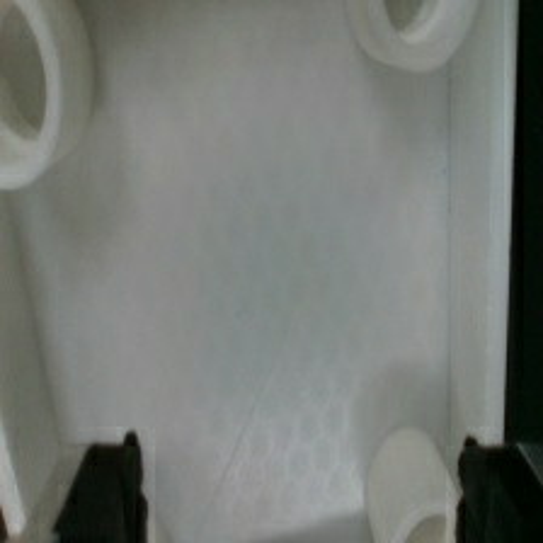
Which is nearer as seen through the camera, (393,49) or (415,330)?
(393,49)

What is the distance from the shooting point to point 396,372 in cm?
15.0

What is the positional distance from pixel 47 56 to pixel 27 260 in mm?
51

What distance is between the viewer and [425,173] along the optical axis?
0.14 metres

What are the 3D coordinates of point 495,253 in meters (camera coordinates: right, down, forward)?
(0.071, -0.002, 0.124)

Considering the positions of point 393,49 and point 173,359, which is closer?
point 393,49

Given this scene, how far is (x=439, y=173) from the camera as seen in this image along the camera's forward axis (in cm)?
13.7

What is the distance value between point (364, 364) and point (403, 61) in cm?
6.6

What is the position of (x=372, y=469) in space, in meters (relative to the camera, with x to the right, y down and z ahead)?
(0.039, 0.046, 0.155)

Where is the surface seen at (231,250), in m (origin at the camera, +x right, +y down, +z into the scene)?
(-0.016, -0.003, 0.137)

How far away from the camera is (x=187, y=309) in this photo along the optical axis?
0.458 feet

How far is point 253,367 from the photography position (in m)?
0.14

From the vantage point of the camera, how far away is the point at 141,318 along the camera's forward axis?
0.455 ft

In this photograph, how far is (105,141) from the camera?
12.7 cm

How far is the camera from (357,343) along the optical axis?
0.15 meters

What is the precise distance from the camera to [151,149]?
12.9 centimetres

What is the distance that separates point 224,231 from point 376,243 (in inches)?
2.19

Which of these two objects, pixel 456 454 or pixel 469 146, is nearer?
pixel 469 146

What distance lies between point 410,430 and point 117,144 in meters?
0.12

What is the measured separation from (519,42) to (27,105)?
0.536 ft

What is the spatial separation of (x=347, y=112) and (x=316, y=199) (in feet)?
0.07
